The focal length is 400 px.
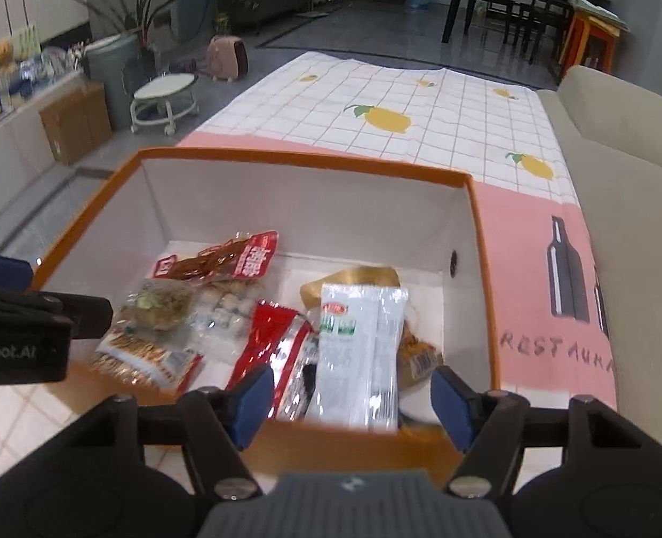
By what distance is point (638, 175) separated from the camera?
1.816ft

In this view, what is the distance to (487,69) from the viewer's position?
2.298 metres

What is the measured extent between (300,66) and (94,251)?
712 millimetres

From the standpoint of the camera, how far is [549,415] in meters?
0.081

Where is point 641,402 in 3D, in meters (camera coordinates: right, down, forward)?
(0.294, 0.126, 0.279)

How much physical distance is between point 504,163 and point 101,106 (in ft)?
5.093

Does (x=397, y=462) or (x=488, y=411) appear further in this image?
(x=397, y=462)

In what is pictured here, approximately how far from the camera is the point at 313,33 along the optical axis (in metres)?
2.686

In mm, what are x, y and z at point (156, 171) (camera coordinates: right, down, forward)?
(-164, -92, 342)

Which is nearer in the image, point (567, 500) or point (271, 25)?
point (567, 500)

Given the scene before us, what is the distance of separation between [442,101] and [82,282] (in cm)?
66.2

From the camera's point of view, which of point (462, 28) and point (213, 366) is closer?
point (213, 366)

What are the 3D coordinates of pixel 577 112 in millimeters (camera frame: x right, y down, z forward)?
(553, -362, 733)

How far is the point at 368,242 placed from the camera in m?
0.362

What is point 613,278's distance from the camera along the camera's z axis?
38.6cm

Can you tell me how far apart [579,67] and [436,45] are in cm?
219.3

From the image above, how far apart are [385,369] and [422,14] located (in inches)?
172.21

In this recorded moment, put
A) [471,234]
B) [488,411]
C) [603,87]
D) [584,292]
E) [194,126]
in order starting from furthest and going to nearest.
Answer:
[194,126] → [603,87] → [584,292] → [471,234] → [488,411]

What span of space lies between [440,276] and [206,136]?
0.426m

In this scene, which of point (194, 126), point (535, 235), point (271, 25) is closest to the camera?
point (535, 235)

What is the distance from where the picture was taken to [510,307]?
352mm

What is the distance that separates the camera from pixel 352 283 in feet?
1.060

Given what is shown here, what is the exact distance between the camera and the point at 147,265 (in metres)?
0.375
